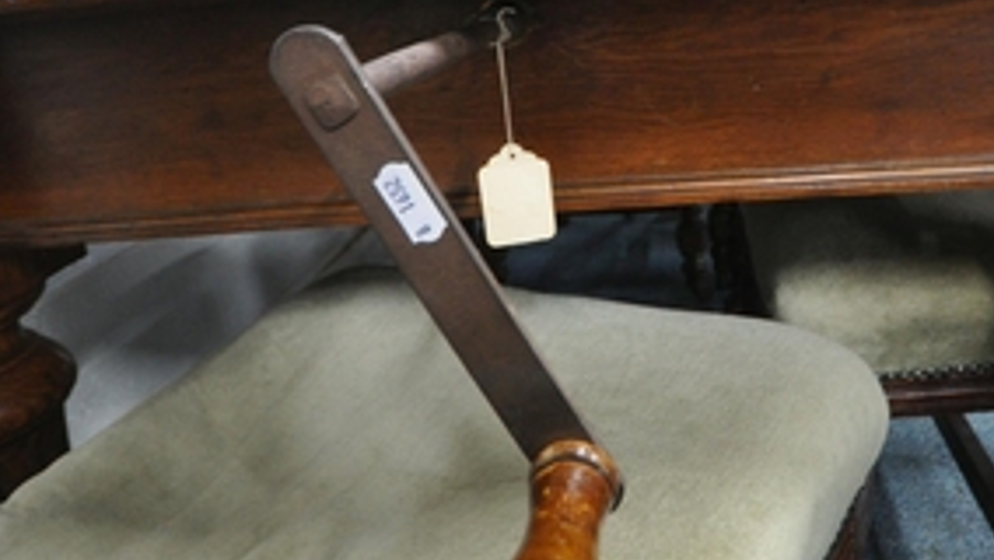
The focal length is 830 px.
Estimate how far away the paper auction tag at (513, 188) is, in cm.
36.6
